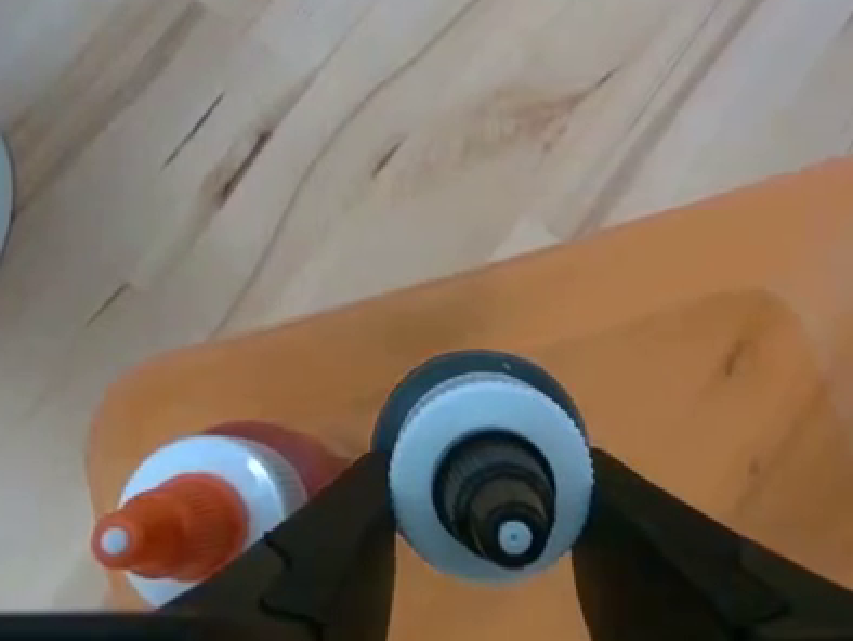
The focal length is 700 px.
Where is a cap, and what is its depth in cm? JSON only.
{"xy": [172, 538], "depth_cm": 9.1}
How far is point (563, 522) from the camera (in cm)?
9.3
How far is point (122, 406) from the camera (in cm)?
21.3
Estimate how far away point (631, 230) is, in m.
0.211
